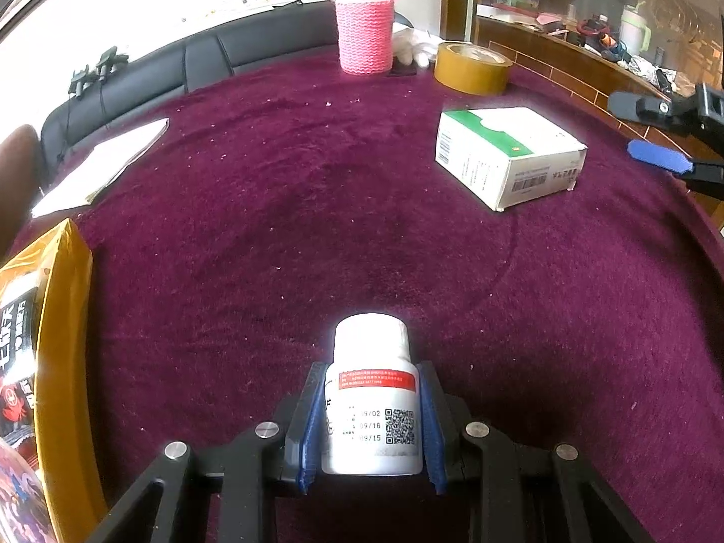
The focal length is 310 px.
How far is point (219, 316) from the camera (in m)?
0.146
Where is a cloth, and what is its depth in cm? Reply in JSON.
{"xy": [293, 201], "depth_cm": 19.5}
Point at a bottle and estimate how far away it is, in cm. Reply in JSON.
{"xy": [371, 378], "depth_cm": 8.7}
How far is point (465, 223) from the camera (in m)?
0.182
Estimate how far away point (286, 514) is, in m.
0.095
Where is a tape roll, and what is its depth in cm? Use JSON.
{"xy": [468, 68], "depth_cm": 30.1}
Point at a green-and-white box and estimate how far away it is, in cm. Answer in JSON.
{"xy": [511, 156], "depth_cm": 15.8}
